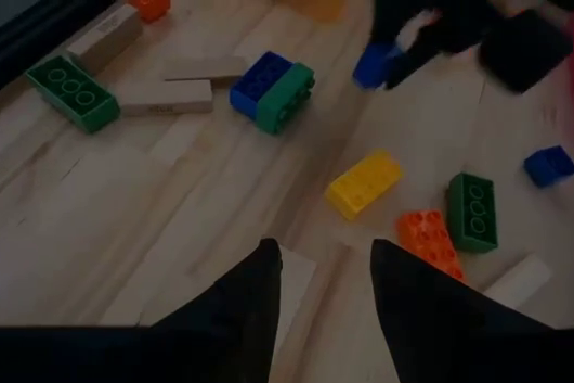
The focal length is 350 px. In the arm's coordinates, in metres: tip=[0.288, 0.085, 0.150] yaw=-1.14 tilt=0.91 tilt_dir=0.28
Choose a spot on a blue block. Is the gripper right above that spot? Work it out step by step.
Blue block: at (272, 65)
Going straight down, the gripper lands at: (271, 342)
Offset right in the picture ≈ -0.014 m
Offset up in the picture ≈ 0.231 m
Picture right, in the arm's axes = (cos(yaw), sin(yaw)) = (cos(-1.14), sin(-1.14)) = (0.418, -0.909)
Picture up, in the arm's axes = (-sin(yaw), cos(yaw)) = (0.909, 0.418)
Move = offset right · picture right + offset up · picture up = -0.014 · (0.418, -0.909) + 0.231 · (0.909, 0.418) = (0.204, 0.109) m
Goal = tip + move = (0.288, 0.085) + (0.204, 0.109) = (0.492, 0.194) m
Distance to move = √(0.204² + 0.109²) = 0.231 m
Lined up (within 0.02 m)? 0.231 ≥ 0.02, so no
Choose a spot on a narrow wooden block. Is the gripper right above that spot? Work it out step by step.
Narrow wooden block: at (152, 98)
Going straight down, the gripper lands at: (271, 342)
Offset right in the picture ≈ -0.111 m
Offset up in the picture ≈ 0.182 m
Picture right, in the arm's axes = (cos(yaw), sin(yaw)) = (cos(-1.14), sin(-1.14)) = (0.418, -0.909)
Picture up, in the arm's axes = (-sin(yaw), cos(yaw)) = (0.909, 0.418)
Move = offset right · picture right + offset up · picture up = -0.111 · (0.418, -0.909) + 0.182 · (0.909, 0.418) = (0.119, 0.177) m
Goal = tip + move = (0.288, 0.085) + (0.119, 0.177) = (0.407, 0.262) m
Distance to move = √(0.119² + 0.177²) = 0.213 m
Lined up (within 0.02 m)? 0.213 ≥ 0.02, so no
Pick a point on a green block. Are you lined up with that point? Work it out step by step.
Green block: at (70, 90)
Going straight down, the gripper lands at: (271, 342)
Offset right in the picture ≈ -0.173 m
Offset up in the picture ≈ 0.177 m
Picture right, in the arm's axes = (cos(yaw), sin(yaw)) = (cos(-1.14), sin(-1.14)) = (0.418, -0.909)
Picture up, in the arm's axes = (-sin(yaw), cos(yaw)) = (0.909, 0.418)
Move = offset right · picture right + offset up · picture up = -0.173 · (0.418, -0.909) + 0.177 · (0.909, 0.418) = (0.089, 0.231) m
Goal = tip + move = (0.288, 0.085) + (0.089, 0.231) = (0.377, 0.316) m
Distance to move = √(0.089² + 0.231²) = 0.248 m
Lined up (within 0.02 m)? 0.248 ≥ 0.02, so no
